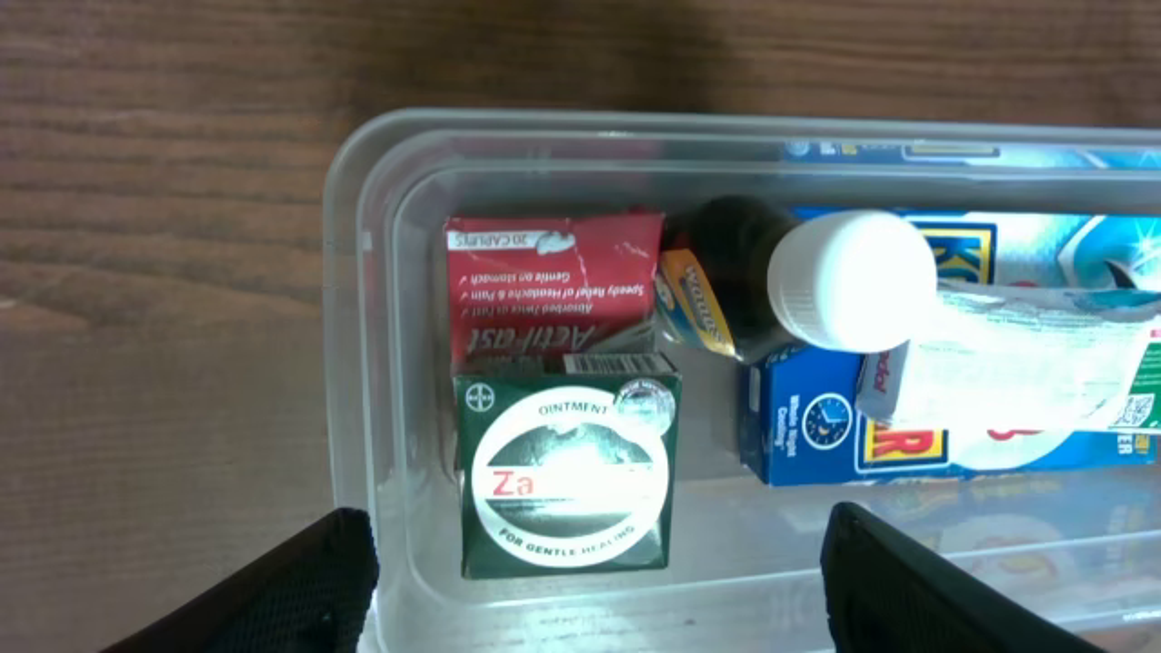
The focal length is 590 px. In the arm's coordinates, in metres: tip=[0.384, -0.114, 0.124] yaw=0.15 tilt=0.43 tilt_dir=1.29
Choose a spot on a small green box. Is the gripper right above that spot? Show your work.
Small green box: at (570, 416)
Spot straight below the gripper: (534, 432)
Gap right in the image ≈ 0.010 m
Gap up in the image ≈ 0.005 m
Image right, in the arm's axes = (cos(yaw), sin(yaw)) = (cos(0.15), sin(0.15)) = (0.989, 0.149)
Image up, in the arm's axes = (-sin(yaw), cos(yaw)) = (-0.149, 0.989)
Move = gap right × image right + gap up × image up = 0.010 × (0.989, 0.149) + 0.005 × (-0.149, 0.989) = (0.009, 0.006) m
Goal = tip + move = (0.384, -0.114) + (0.009, 0.006) = (0.393, -0.108) m
Distance to move = √(0.009² + 0.006²) = 0.011 m
Lined up (within 0.02 m)? 0.011 < 0.02, so yes
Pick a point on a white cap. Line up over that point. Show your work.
White cap: at (853, 280)
Spot straight below the gripper: (534, 432)
Gap right in the image ≈ 0.060 m
Gap up in the image ≈ 0.042 m
Image right, in the arm's axes = (cos(yaw), sin(yaw)) = (cos(0.15), sin(0.15)) = (0.989, 0.149)
Image up, in the arm's axes = (-sin(yaw), cos(yaw)) = (-0.149, 0.989)
Move = gap right × image right + gap up × image up = 0.060 × (0.989, 0.149) + 0.042 × (-0.149, 0.989) = (0.053, 0.050) m
Goal = tip + move = (0.384, -0.114) + (0.053, 0.050) = (0.437, -0.064) m
Distance to move = √(0.053² + 0.050²) = 0.073 m
Lined up already (within 0.02 m)? 0.073 ≥ 0.02, so no
